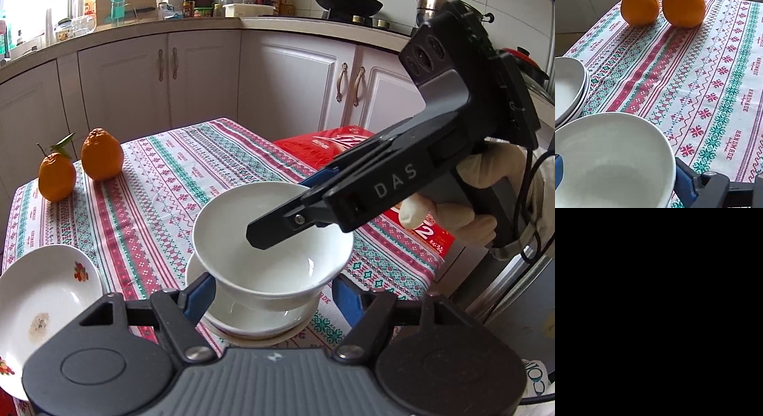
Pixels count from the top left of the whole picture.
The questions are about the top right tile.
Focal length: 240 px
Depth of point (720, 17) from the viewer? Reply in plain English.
It's 0.452 metres away.
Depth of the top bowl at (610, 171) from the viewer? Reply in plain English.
It's 0.169 metres away.
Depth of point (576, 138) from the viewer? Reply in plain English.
It's 0.171 metres away.
